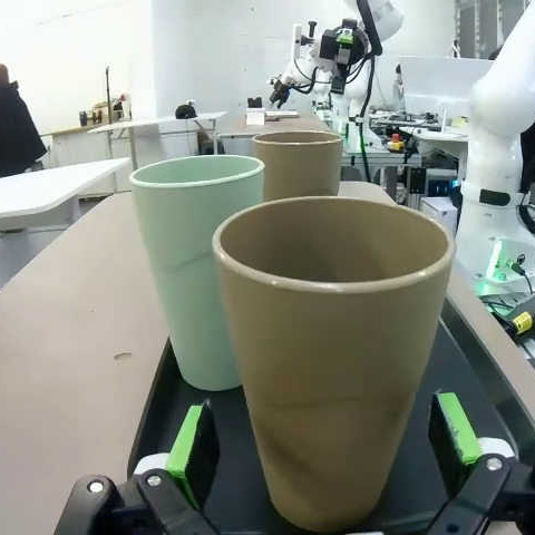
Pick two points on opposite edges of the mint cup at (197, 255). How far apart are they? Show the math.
Real span: about 17.0 cm
Edges: (197, 156), (197, 387)
Apparent span = 387 - 156 = 231 px
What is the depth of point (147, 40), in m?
3.102
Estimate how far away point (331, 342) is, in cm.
11.5
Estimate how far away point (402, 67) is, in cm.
212.8
